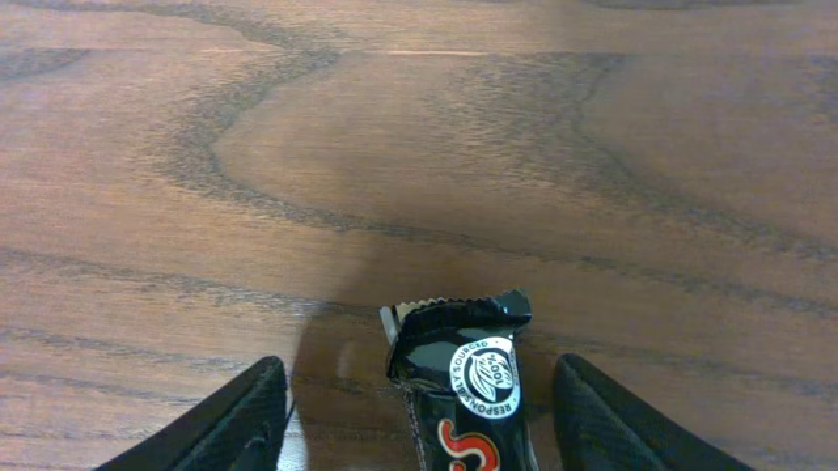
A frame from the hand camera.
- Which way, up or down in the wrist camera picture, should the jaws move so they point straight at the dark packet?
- That's a move up.
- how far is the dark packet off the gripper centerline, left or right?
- That's 0.007 metres to the right.
